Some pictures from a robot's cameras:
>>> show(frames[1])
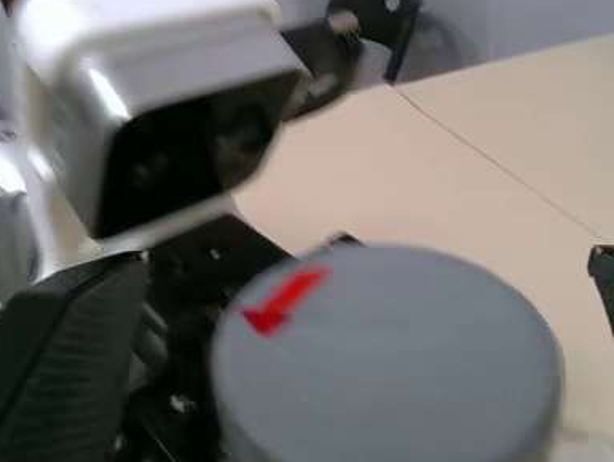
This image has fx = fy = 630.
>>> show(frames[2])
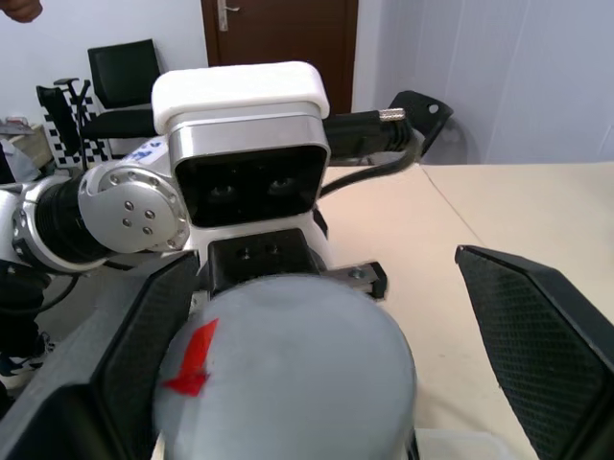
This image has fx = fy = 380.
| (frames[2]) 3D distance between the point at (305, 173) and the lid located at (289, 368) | 6.0cm |
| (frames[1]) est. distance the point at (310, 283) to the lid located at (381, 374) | 1.9cm |
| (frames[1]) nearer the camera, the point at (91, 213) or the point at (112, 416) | the point at (112, 416) |
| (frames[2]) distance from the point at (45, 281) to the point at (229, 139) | 25.2cm |
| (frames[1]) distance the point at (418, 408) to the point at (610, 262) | 4.0cm |
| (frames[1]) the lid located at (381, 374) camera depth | 8.0cm |
